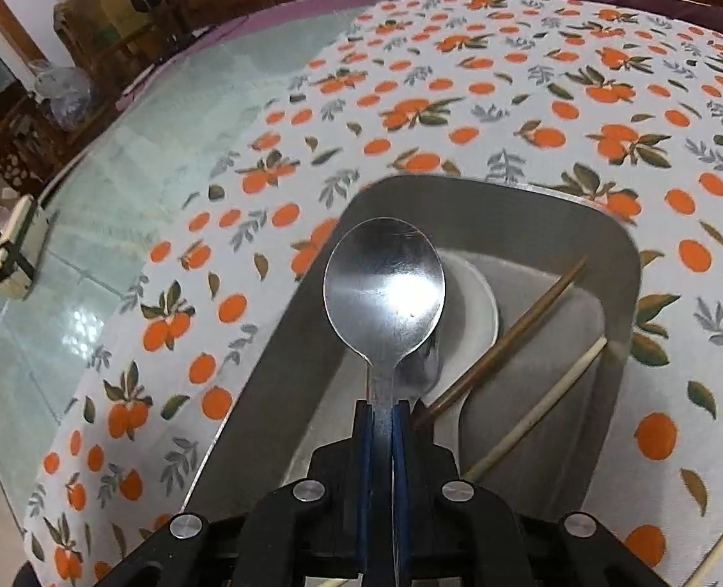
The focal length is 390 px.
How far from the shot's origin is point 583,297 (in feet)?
0.535

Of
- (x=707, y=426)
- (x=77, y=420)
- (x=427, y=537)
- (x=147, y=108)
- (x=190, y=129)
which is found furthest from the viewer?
(x=147, y=108)

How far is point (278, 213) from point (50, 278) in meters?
0.377

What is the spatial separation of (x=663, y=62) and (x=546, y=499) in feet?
1.281

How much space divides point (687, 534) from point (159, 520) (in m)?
0.268

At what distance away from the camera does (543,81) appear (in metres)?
0.265

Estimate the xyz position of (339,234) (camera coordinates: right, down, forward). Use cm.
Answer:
(-1.0, -2.6, 16.8)

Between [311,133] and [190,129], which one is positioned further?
[190,129]

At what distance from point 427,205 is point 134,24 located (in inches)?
72.09

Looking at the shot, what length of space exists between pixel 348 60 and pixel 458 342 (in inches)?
14.19

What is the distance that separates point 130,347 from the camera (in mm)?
256

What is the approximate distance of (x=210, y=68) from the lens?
57.5 centimetres

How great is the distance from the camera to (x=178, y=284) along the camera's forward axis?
27.1 cm

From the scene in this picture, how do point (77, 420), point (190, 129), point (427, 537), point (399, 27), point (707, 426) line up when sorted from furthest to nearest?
point (190, 129) → point (399, 27) → point (77, 420) → point (707, 426) → point (427, 537)

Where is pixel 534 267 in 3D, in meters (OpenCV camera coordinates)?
(0.082, -0.013, 0.174)

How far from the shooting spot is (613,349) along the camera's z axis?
0.131m

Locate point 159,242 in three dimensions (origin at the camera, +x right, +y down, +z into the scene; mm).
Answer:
(-177, -47, 312)

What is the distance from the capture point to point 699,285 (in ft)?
0.481

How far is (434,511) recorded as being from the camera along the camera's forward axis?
7.3 cm

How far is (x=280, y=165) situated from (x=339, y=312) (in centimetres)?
20.8

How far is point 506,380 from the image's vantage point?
158mm

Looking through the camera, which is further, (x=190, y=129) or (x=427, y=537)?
(x=190, y=129)

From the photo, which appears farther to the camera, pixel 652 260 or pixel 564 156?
pixel 564 156
